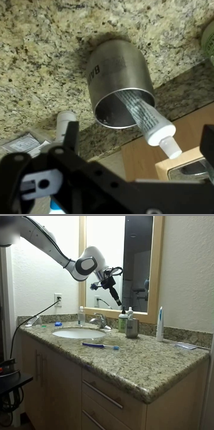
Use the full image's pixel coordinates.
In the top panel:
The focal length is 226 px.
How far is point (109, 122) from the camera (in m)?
0.314
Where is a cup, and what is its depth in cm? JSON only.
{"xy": [119, 70], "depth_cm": 27.9}
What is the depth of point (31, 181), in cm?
10.9
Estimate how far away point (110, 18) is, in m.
0.300
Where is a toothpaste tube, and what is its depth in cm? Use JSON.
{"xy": [149, 121], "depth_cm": 26.6}
